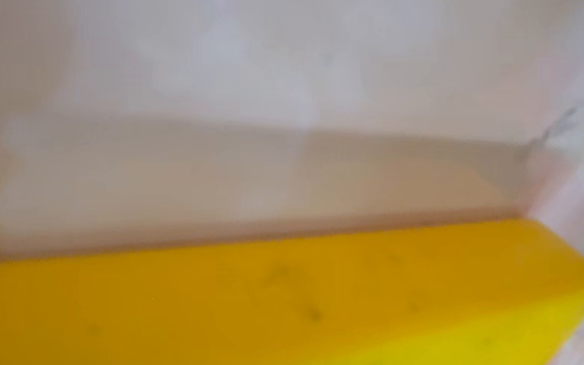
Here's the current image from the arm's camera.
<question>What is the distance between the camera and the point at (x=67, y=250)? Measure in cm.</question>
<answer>Approximately 4.0 cm.</answer>
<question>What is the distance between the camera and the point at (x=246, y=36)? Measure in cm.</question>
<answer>Approximately 3.9 cm.</answer>
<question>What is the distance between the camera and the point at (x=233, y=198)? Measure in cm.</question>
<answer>Approximately 4.6 cm.</answer>
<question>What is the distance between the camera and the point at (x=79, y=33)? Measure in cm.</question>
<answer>Approximately 3.2 cm.</answer>
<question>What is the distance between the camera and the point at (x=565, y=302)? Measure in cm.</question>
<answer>Approximately 6.3 cm.</answer>
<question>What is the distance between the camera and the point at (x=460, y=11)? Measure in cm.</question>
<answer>Approximately 4.9 cm.</answer>
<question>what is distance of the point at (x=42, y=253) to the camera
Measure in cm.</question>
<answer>Approximately 3.9 cm.</answer>
